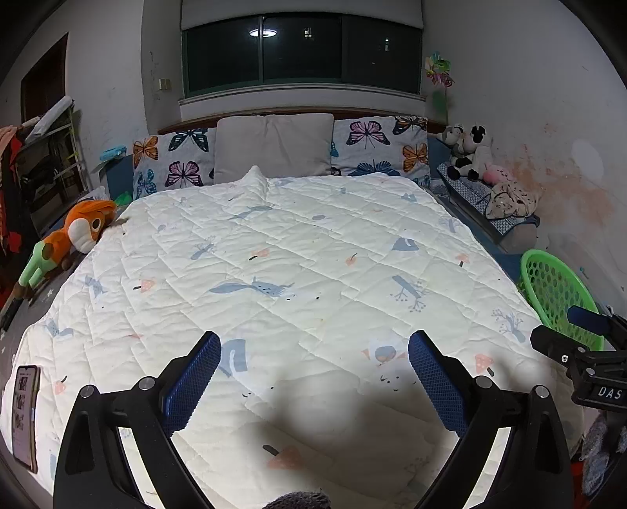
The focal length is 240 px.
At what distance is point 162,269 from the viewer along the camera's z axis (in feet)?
1.02

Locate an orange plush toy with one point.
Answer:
(78, 230)

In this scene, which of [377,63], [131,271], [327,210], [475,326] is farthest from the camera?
[377,63]

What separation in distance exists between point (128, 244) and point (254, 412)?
395 millimetres

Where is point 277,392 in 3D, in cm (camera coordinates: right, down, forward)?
(-3.0, 10.8, 18.6)

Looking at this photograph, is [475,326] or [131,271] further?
[131,271]

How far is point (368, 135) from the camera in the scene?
103.3cm

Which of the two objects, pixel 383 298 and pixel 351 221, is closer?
pixel 383 298

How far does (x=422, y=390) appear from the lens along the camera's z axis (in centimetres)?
18.0

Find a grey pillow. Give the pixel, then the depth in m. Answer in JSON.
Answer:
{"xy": [272, 147], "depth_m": 1.024}

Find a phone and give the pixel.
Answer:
[24,414]

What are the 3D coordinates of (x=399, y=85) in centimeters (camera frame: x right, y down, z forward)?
(74.9, -156.1, 154.4)

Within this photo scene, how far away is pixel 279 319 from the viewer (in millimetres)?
248

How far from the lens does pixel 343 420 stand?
6.53 inches

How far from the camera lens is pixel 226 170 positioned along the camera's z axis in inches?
41.47

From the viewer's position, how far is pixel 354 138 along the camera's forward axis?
3.413 ft

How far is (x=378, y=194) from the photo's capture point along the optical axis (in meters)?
0.50

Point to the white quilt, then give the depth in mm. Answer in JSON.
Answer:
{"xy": [294, 254], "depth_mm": 331}

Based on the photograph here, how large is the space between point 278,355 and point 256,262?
143 mm

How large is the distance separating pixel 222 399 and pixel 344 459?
0.373 feet

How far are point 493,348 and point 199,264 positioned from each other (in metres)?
0.39
